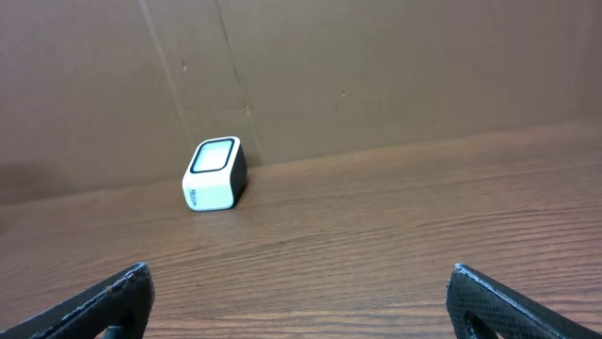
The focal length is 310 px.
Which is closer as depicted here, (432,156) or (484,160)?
(484,160)

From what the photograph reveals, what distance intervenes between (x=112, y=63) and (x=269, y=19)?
33.3cm

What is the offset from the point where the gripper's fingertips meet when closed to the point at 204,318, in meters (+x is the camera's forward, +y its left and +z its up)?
(0.226, 0.099, -0.125)

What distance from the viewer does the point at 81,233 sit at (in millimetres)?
552

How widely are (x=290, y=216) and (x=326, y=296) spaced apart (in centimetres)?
16.3

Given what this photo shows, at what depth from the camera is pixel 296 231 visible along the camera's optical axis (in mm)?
427

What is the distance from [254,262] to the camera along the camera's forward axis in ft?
1.265

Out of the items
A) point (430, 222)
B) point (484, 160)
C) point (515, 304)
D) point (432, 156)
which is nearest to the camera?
point (515, 304)

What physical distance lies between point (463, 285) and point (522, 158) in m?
0.494

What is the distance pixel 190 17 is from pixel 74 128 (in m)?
0.381

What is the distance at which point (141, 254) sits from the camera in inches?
17.73

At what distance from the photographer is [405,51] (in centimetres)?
53.6

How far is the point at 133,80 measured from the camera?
61.7 centimetres

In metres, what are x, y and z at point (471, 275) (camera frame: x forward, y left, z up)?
(0.082, -0.047, -0.029)

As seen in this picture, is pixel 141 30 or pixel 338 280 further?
pixel 141 30

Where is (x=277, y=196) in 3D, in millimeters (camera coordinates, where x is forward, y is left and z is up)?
(523, 35, -49)

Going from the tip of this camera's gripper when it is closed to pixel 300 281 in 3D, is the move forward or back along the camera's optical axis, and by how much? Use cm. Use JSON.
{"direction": "forward", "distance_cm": 24.7}

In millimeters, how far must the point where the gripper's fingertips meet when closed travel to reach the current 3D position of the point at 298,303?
244

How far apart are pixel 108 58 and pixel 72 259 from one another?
38.4cm

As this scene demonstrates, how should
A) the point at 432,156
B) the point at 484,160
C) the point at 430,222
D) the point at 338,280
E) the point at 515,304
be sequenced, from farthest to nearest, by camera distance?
the point at 432,156 → the point at 484,160 → the point at 430,222 → the point at 338,280 → the point at 515,304

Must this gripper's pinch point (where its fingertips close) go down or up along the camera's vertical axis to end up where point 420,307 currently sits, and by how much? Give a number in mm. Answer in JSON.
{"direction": "down", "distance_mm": 95}

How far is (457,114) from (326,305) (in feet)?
1.479

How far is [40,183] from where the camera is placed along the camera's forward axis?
758mm

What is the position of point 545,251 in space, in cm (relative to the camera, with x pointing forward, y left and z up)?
(30.9, -25.2, -8.6)

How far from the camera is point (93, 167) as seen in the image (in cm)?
71.9

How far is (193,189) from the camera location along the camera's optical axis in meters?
0.514
